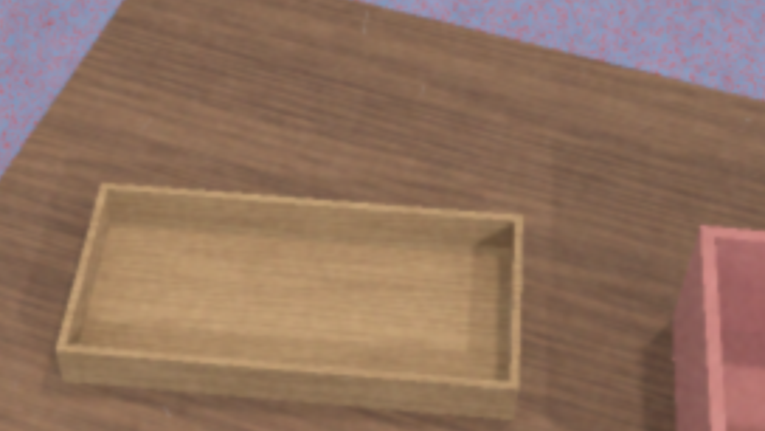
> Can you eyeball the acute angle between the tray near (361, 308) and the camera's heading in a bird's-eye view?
around 87°
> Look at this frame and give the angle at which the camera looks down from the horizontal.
around 50°
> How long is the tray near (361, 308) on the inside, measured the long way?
around 24 centimeters
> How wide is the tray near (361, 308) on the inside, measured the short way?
around 11 centimeters
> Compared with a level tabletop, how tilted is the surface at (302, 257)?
around 0°
